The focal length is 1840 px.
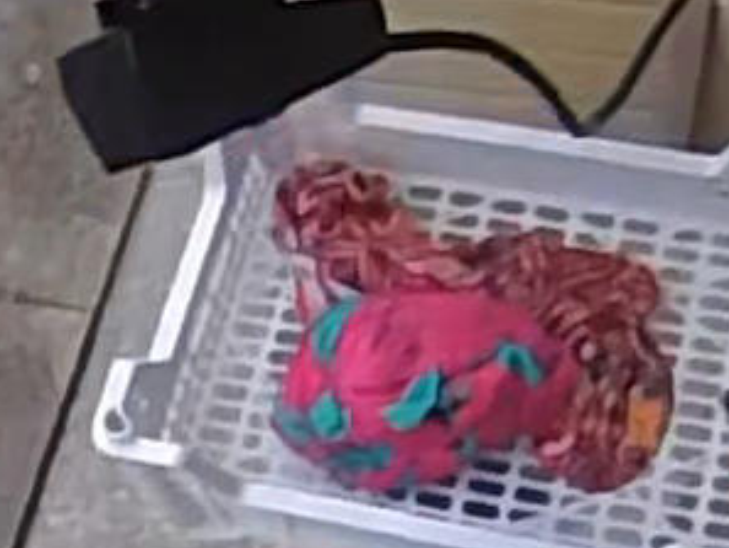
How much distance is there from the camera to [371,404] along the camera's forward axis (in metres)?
1.16

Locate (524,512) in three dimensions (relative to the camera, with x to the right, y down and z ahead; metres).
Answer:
(0.102, 0.153, 1.175)

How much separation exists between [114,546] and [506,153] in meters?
0.87

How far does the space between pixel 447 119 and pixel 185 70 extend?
2.508 feet

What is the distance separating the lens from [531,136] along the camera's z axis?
3.819ft

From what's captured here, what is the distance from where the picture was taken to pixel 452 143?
1.18 metres

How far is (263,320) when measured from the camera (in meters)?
1.21

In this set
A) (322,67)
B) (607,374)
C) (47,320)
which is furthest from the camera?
(47,320)

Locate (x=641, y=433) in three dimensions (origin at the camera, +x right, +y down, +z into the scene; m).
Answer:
(0.181, 0.104, 1.189)

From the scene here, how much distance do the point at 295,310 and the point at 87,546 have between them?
77.3cm

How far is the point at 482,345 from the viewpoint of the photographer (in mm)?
1180

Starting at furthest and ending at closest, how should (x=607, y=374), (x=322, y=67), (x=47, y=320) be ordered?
1. (x=47, y=320)
2. (x=607, y=374)
3. (x=322, y=67)

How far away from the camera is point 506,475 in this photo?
1178 millimetres

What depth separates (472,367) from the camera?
1.17 metres

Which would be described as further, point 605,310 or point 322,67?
point 605,310

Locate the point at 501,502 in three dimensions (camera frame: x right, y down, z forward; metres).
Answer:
(0.089, 0.147, 1.181)

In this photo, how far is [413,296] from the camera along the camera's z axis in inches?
46.99

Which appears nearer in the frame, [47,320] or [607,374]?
[607,374]

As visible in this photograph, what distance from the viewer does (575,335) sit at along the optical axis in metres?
1.19

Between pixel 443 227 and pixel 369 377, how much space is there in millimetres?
122

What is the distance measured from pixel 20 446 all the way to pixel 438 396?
2.978 ft

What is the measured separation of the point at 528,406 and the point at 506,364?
3.1 centimetres
